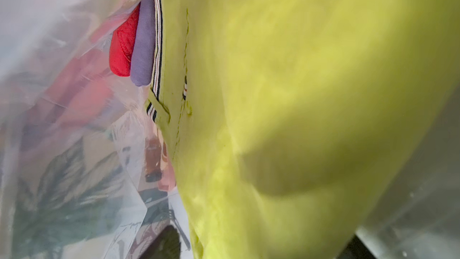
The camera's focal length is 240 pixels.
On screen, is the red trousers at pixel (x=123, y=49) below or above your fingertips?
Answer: above
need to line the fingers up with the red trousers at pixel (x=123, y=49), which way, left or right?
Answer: left
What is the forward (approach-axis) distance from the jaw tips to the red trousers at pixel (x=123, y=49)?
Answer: 326 millimeters
